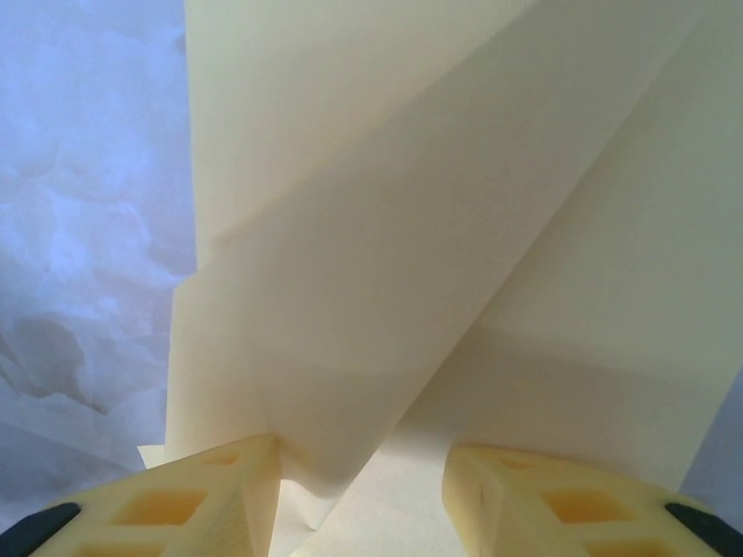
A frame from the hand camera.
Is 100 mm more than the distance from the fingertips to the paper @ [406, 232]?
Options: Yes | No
Yes

